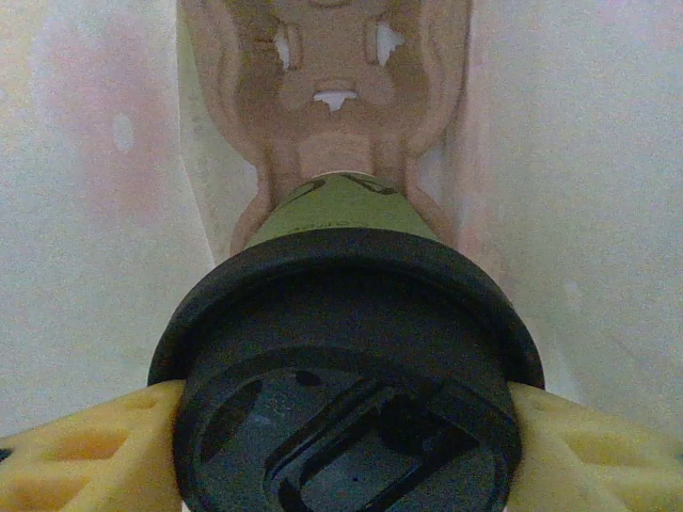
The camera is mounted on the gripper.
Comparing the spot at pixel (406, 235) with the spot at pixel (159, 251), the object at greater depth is the spot at pixel (159, 251).
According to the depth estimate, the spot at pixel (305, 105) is 17.8 cm from the camera.
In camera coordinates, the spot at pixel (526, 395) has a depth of 8.4 cm.
